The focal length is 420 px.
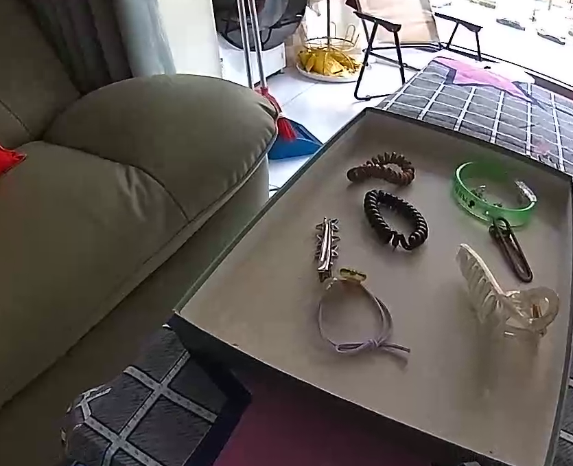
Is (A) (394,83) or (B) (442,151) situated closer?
(B) (442,151)

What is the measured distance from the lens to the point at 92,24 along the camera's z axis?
0.83 metres

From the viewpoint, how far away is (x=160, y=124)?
2.003 feet

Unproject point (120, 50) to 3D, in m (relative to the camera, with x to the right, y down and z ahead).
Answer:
(-0.362, -0.439, 0.861)

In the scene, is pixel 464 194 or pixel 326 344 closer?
pixel 326 344

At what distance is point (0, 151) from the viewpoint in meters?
0.67

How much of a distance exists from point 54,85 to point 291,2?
49.26 inches

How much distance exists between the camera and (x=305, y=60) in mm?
2145

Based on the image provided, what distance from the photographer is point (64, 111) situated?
2.748 ft

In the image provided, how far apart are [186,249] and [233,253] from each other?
13.69 inches

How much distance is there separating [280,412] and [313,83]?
2014 mm

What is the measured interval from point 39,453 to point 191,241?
38.0cm

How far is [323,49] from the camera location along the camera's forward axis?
2.09 m

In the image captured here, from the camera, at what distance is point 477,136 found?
17.45 inches

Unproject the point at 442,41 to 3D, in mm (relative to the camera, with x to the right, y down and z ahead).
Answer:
(715, -935, 1761)

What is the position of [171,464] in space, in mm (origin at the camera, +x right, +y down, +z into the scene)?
(-59, 115, 185)

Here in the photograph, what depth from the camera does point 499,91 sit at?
1.895ft

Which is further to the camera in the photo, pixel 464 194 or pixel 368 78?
pixel 368 78

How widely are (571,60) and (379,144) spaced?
7.058 feet

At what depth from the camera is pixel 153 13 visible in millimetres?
841

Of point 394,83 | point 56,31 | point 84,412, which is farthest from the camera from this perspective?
point 394,83

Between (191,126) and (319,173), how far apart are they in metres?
0.32

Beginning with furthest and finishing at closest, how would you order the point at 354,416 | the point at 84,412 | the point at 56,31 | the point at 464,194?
the point at 56,31, the point at 464,194, the point at 84,412, the point at 354,416
